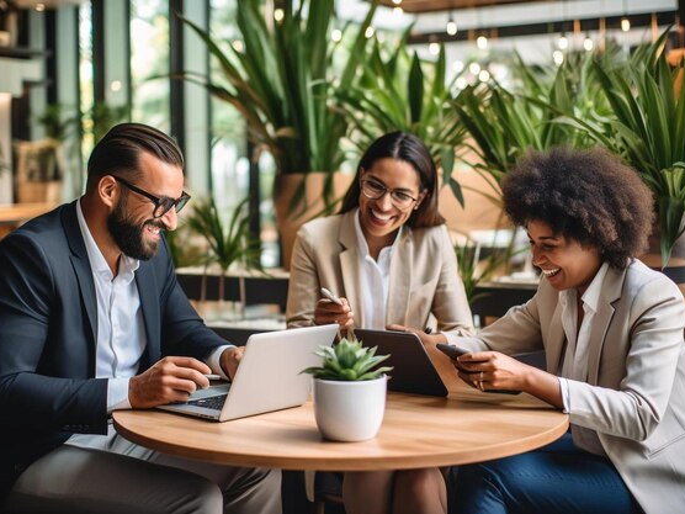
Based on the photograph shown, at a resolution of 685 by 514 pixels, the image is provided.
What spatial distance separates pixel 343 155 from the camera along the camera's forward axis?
4465 mm

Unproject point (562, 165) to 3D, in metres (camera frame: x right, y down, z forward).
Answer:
(0.55, -0.23, 2.48)

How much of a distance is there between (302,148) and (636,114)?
69.0 inches

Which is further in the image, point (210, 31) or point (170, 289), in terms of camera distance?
point (210, 31)

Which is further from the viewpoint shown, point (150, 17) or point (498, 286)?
point (150, 17)

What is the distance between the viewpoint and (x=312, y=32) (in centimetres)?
441

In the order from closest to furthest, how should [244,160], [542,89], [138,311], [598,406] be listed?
[598,406] < [138,311] < [542,89] < [244,160]

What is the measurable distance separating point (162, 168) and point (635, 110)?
1484 mm

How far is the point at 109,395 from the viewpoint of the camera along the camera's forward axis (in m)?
2.24

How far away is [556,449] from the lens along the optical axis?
8.23ft

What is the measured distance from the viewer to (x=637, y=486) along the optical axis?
89.6 inches

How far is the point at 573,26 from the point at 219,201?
131 inches

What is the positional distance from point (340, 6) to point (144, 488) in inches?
261

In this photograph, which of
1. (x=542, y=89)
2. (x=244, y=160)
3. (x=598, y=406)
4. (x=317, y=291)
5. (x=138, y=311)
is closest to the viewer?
(x=598, y=406)

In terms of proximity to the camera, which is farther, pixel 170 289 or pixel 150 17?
pixel 150 17

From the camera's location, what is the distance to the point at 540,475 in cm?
233

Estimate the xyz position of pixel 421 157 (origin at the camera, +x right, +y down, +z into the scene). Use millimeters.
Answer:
(256, -322, 3216)

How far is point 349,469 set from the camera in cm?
184

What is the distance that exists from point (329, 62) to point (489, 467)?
263cm

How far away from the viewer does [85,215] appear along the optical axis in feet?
8.36

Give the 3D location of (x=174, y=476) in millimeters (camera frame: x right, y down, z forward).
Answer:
(-378, 493, 2238)

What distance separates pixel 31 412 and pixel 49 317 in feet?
0.86

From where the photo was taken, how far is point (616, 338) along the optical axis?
2.35 meters
